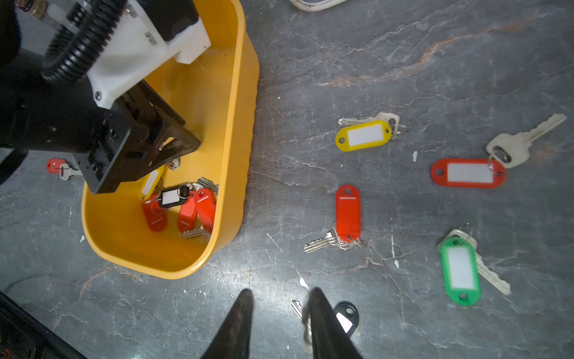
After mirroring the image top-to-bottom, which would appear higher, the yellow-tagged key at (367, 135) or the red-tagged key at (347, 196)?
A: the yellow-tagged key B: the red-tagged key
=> B
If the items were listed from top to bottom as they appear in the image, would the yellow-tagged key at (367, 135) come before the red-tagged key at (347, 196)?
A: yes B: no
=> A
